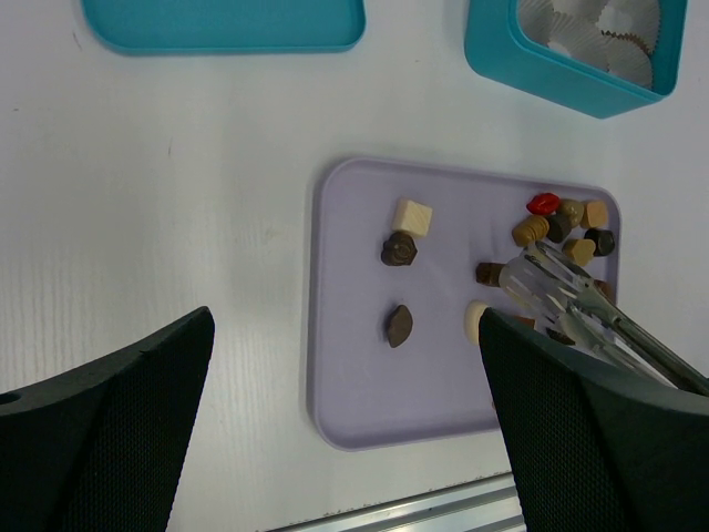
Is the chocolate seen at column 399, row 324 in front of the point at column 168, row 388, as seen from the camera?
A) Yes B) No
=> B) No
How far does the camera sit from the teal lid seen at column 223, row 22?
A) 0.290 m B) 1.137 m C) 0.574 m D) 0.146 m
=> A) 0.290 m
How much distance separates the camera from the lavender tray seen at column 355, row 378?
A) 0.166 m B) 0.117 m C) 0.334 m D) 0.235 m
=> C) 0.334 m
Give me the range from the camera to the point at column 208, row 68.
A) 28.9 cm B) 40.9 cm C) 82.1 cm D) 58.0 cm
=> A) 28.9 cm
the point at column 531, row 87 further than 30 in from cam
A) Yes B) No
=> B) No
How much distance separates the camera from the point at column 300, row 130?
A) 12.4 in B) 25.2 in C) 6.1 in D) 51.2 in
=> A) 12.4 in
